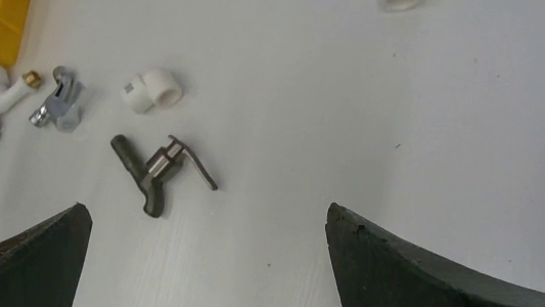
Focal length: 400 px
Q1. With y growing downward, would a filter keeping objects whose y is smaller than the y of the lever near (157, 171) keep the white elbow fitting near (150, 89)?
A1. Yes.

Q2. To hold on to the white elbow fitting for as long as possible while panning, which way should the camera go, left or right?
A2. Left.

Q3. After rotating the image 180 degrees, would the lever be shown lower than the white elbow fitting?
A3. No.

